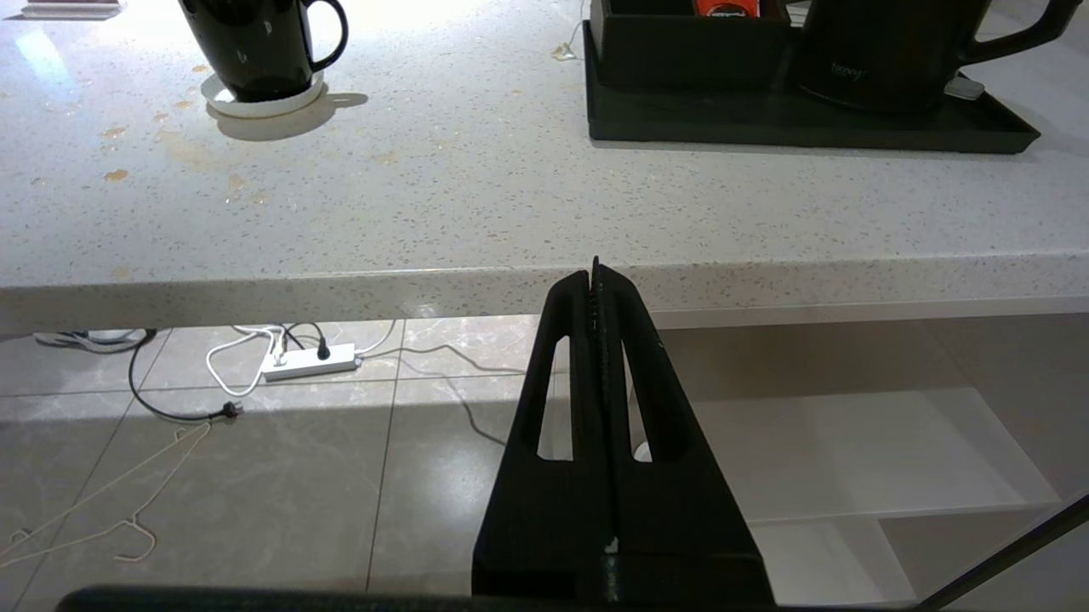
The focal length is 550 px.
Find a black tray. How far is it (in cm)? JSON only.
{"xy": [743, 117], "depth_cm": 44.7}
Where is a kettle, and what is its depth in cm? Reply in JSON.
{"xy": [886, 48], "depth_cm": 43.5}
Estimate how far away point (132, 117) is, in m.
0.428
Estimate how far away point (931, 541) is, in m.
0.835
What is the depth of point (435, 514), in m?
1.137
